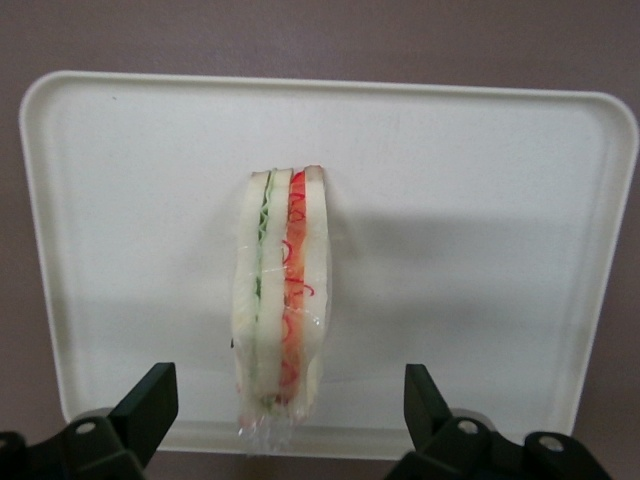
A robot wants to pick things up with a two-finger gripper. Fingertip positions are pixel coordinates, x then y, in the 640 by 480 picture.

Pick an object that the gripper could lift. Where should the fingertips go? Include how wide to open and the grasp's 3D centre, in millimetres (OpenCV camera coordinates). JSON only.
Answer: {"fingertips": [[193, 317], [363, 328]], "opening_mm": 89, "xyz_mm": [-23, 40, 201]}

